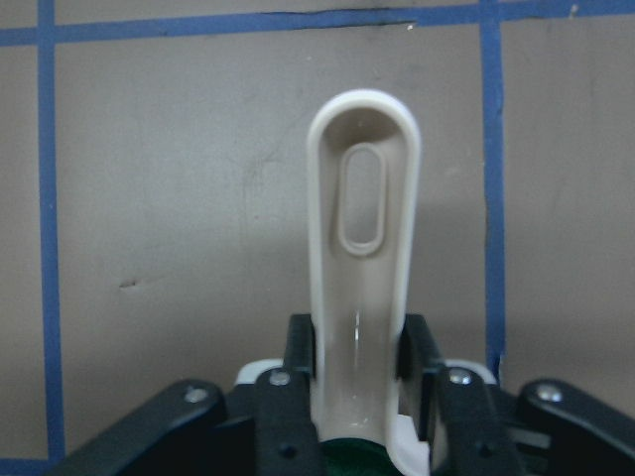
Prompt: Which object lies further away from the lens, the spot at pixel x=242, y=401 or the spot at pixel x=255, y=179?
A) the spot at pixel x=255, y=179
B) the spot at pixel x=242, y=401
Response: A) the spot at pixel x=255, y=179

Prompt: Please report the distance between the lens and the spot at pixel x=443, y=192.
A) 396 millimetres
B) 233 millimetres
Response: B) 233 millimetres

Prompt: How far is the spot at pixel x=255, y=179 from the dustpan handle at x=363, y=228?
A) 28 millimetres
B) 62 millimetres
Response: B) 62 millimetres

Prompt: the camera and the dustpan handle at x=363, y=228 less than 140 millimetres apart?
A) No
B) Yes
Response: A) No

